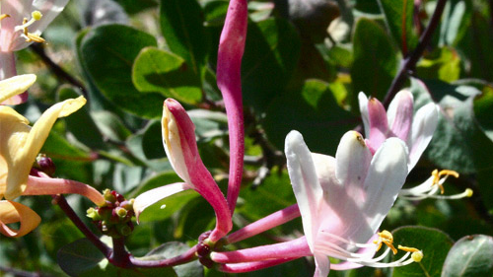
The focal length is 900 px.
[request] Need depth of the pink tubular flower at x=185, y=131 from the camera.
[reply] The z-distance from the camera to the pink tubular flower at x=185, y=131 is 138 millimetres.
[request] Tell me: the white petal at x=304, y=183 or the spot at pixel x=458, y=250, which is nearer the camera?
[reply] Comparing the white petal at x=304, y=183 with the spot at pixel x=458, y=250, the nearer to the camera is the white petal at x=304, y=183.
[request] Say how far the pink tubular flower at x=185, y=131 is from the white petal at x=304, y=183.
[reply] The Euclidean distance from the pink tubular flower at x=185, y=131 to the white petal at x=304, y=183 measures 20 millimetres.
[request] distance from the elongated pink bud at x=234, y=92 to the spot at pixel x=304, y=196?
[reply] As the crow flies, the elongated pink bud at x=234, y=92 to the spot at pixel x=304, y=196 is 29 millimetres.
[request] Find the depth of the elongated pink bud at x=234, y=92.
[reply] The z-distance from the camera to the elongated pink bud at x=234, y=92 is 154 millimetres.
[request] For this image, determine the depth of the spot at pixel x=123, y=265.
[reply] From the viewpoint of this photo, the spot at pixel x=123, y=265 is 152 millimetres away.
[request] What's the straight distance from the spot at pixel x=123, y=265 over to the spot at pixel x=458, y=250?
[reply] A straight line from the spot at pixel x=123, y=265 to the spot at pixel x=458, y=250 would be 62 millimetres long.
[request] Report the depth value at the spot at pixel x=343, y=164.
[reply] Measured from the camera, the spot at pixel x=343, y=164 is 137 millimetres away.
